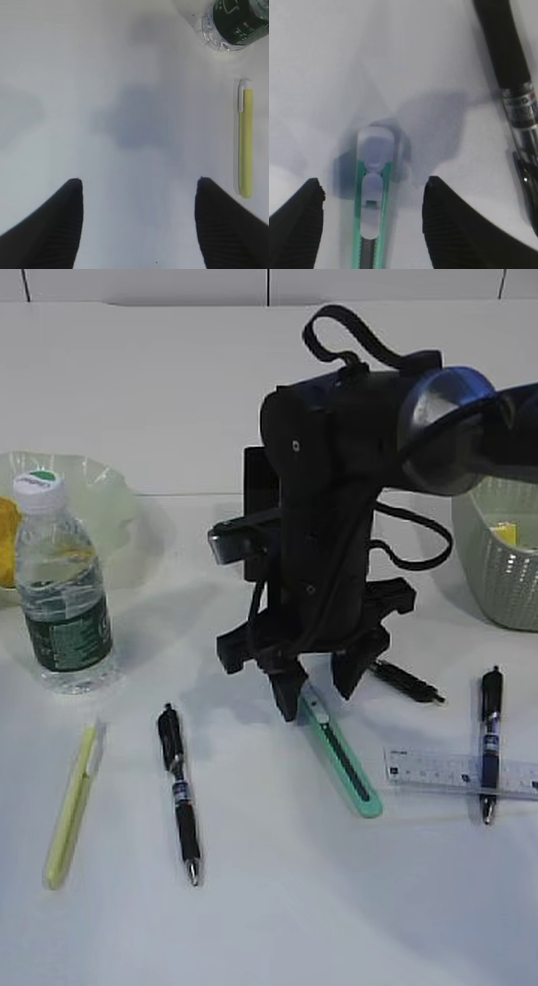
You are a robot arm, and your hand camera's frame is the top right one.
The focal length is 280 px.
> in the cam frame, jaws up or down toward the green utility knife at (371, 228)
Down.
